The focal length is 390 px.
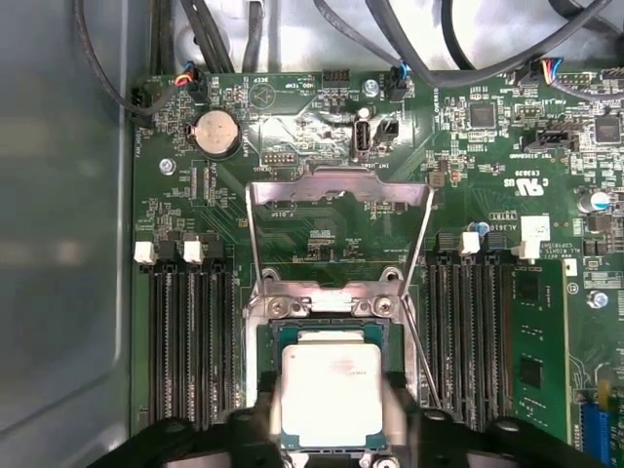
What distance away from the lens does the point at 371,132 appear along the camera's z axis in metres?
0.18

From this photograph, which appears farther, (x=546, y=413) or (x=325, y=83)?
(x=325, y=83)

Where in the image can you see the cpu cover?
(341, 182)

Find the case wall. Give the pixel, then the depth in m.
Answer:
[59, 244], 0.131 m

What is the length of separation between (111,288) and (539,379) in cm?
17.8

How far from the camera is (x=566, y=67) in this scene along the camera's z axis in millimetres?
188

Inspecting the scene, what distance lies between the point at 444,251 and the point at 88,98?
155 millimetres

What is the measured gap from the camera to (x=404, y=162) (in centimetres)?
17.8

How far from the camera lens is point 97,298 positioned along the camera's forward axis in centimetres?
15.4

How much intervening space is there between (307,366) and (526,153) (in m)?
0.14

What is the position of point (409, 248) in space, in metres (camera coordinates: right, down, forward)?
(0.045, 0.004, 0.174)

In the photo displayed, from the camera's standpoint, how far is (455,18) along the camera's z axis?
0.638 feet

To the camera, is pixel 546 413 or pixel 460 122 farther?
pixel 460 122

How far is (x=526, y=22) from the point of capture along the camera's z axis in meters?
0.20

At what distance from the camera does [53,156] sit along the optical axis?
0.13 m

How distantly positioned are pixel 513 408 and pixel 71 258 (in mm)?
186

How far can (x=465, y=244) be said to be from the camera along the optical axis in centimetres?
15.6

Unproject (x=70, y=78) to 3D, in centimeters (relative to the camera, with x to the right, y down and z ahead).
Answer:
(-8.5, -5.7, 13.7)
